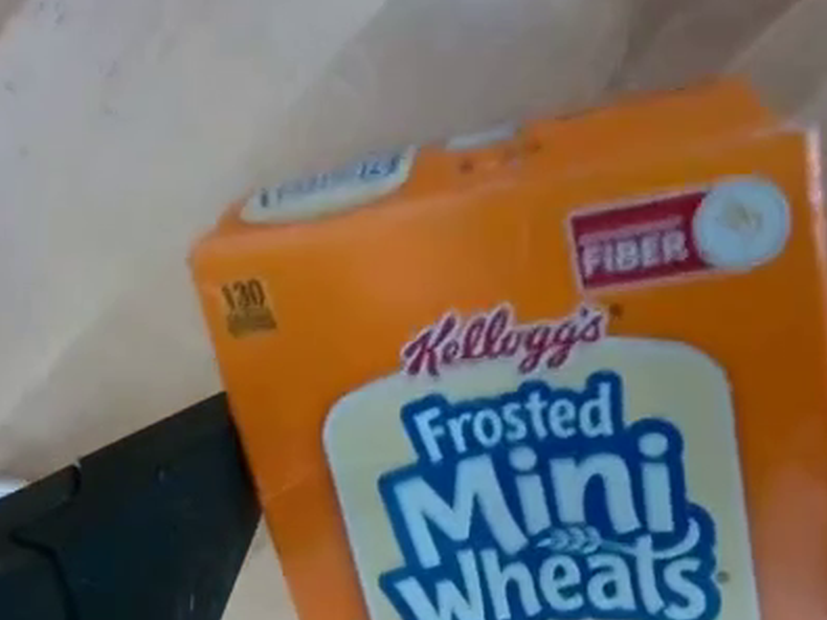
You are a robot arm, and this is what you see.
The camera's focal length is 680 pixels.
(1) Distance from the end of the fingers to the upright orange cereal box at x=526, y=405, please.
Solution: 0.028 metres
